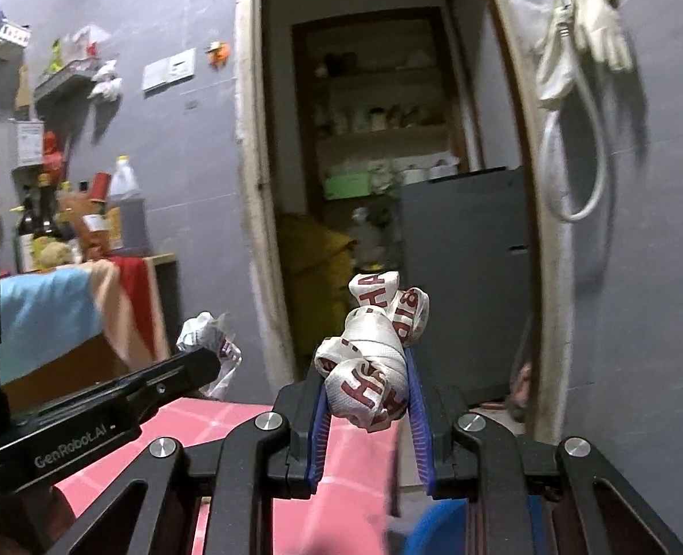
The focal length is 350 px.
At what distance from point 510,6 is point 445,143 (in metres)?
1.293

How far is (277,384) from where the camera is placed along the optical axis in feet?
2.858

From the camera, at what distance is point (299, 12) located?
177.5 cm

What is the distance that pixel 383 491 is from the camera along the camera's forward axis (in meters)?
0.314

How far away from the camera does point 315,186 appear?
197.0cm

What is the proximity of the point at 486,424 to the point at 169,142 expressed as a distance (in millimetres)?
949

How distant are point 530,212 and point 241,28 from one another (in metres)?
0.914

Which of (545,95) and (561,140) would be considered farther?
(561,140)

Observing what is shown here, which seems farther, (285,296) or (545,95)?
(285,296)

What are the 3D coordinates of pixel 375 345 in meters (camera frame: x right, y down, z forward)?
(0.011, 0.021, 0.108)

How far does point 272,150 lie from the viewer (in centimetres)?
86.5

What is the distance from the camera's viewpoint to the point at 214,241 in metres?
0.820

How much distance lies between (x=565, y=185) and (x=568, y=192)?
0.057 feet

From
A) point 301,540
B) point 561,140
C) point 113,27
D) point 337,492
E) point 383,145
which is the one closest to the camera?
point 301,540

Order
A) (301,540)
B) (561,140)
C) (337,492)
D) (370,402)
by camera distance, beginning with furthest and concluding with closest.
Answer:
(561,140) > (337,492) > (301,540) > (370,402)

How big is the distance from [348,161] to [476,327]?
1.279m

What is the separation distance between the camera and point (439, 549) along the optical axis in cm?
33.5

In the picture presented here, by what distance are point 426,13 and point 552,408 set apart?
2.233 metres

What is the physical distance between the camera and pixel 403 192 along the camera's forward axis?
1.089 m

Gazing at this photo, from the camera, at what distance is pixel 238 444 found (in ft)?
0.234

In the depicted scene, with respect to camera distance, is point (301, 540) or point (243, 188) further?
point (243, 188)

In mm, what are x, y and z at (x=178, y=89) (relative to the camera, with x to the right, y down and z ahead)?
(-441, -489, 765)

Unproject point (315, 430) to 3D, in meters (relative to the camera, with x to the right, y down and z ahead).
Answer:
(-0.007, 0.037, 0.079)
